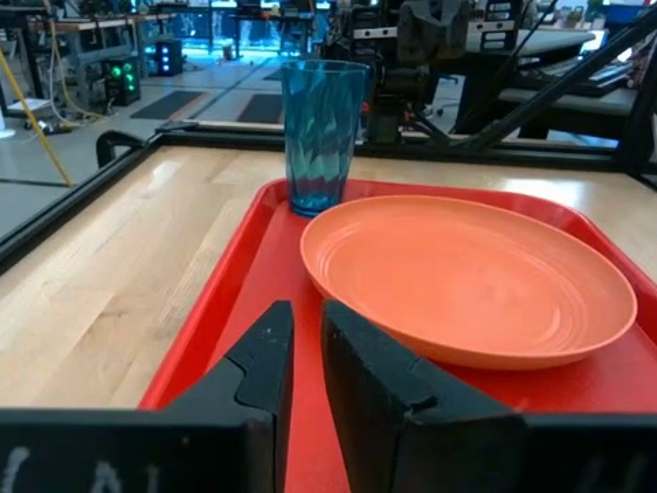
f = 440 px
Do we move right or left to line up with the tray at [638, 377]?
right
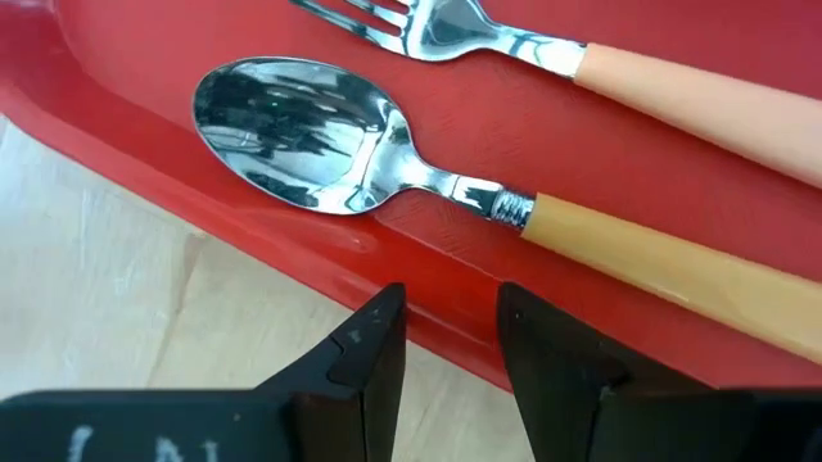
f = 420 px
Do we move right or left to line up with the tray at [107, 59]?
left
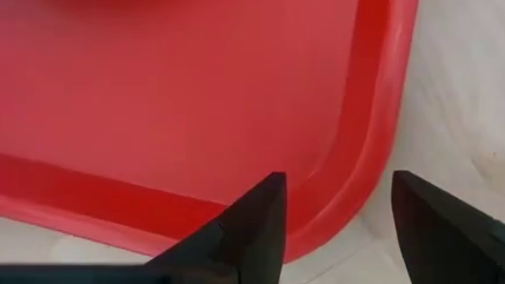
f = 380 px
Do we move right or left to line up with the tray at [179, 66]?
left
